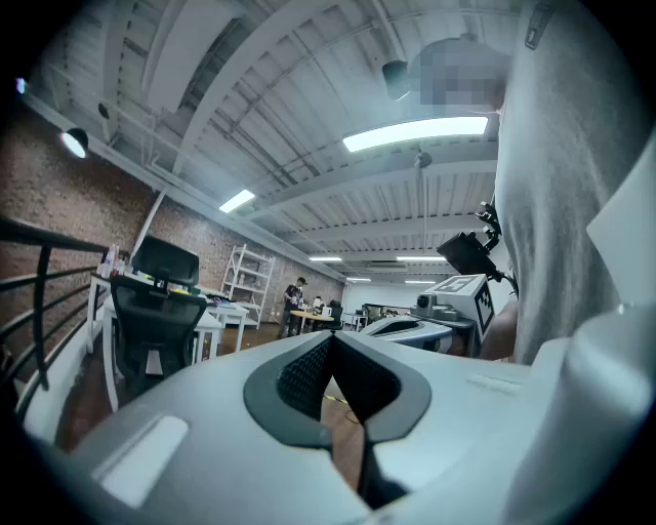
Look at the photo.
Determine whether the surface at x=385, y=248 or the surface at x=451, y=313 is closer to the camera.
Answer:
The surface at x=451, y=313.
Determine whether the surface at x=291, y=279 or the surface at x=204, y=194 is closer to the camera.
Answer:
The surface at x=204, y=194.
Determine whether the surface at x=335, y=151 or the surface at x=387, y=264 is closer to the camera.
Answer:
The surface at x=335, y=151.
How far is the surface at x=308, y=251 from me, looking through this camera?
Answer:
18.7 ft.
